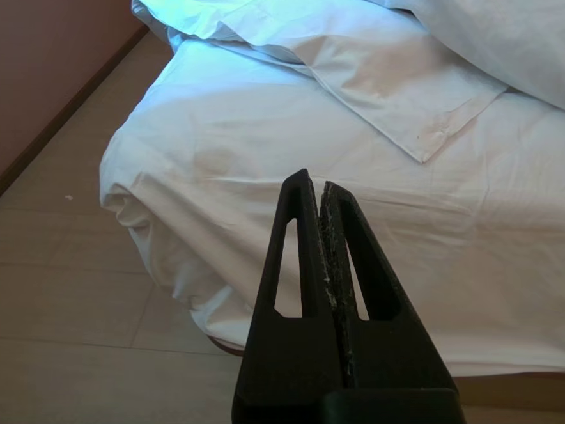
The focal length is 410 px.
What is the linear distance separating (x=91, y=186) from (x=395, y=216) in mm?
1102

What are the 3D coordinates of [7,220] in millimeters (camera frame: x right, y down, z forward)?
(-770, 23, 1166)

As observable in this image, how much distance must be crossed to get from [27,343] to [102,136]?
2.608 feet

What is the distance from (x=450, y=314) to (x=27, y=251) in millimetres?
1052

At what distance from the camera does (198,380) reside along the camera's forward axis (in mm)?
830

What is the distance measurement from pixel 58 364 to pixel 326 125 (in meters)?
0.780

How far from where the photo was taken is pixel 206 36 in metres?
0.598

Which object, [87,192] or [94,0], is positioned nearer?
[87,192]

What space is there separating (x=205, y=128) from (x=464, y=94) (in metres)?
0.301

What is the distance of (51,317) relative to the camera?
3.093 ft

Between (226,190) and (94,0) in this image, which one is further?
(94,0)

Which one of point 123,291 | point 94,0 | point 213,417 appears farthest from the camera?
point 94,0

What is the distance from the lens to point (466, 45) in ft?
1.556

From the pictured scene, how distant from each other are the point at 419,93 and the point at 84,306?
0.864 metres

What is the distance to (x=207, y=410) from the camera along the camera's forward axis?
790 millimetres

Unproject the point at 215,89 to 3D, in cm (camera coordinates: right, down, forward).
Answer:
(-8.1, -14.9, 50.7)

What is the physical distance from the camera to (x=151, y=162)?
0.442 metres

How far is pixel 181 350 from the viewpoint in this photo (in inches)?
34.51

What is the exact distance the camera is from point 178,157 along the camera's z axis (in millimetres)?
444

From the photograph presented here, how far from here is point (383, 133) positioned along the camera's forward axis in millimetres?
432

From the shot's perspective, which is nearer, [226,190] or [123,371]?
[226,190]

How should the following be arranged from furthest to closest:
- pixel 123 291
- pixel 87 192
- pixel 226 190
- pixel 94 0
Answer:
pixel 94 0 → pixel 87 192 → pixel 123 291 → pixel 226 190

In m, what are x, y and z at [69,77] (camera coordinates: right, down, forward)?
(-0.802, -0.508, 1.564)
